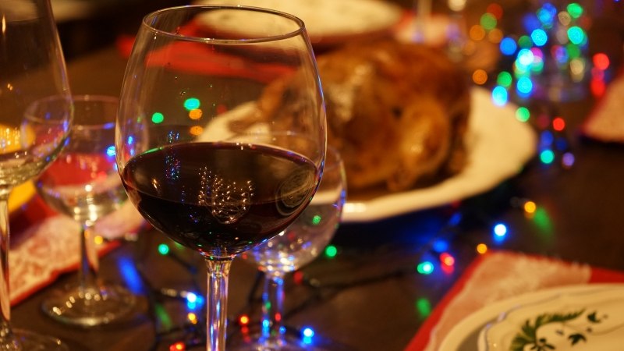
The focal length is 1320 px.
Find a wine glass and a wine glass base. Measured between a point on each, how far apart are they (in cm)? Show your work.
Wine glass: pixel (86, 204), depth ~ 86.7 cm
Wine glass base: pixel (90, 305), depth ~ 87.1 cm
Difference across the image ~ 6.7 cm
Depth difference = 87.1 - 86.7 = 0.4 cm
Straight-line distance = sqrt(difference across the image**2 + depth difference**2) = sqrt(6.7**2 + 0.4**2) = 6.7 cm
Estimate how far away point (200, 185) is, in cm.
70.9
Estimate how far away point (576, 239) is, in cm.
100.5
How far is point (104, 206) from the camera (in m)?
0.875
